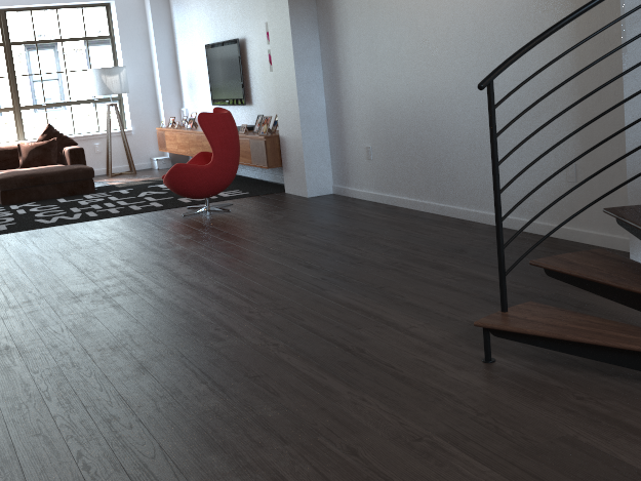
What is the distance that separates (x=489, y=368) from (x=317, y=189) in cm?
572

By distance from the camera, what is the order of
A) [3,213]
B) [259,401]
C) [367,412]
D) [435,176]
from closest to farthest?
[367,412], [259,401], [435,176], [3,213]

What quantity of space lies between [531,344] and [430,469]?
988 millimetres

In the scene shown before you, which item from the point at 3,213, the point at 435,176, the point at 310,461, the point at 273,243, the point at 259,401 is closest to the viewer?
the point at 310,461

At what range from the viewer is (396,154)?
812 cm

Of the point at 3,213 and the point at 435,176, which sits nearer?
the point at 435,176

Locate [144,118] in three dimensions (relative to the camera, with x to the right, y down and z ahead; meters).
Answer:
(-2.71, -1.88, 14.06)

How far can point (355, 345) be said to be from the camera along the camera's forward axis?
170 inches

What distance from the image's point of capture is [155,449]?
333cm

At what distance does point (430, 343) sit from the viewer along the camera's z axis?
423 centimetres

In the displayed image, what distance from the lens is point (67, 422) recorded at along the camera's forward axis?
3.70 meters

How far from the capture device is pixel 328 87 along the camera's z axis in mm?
9160

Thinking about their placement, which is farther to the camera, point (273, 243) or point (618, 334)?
point (273, 243)

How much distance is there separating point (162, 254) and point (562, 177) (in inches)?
120

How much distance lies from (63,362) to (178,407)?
1045mm

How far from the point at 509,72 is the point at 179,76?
827 cm

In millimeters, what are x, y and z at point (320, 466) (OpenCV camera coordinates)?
(1, 754, 3053)

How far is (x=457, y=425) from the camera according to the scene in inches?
129

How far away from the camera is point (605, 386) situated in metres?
3.49

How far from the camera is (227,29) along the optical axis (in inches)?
456

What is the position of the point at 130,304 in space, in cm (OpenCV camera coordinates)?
(-115, 39, 557)

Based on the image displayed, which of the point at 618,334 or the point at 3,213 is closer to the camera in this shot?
the point at 618,334

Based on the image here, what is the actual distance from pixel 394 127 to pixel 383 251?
205 cm
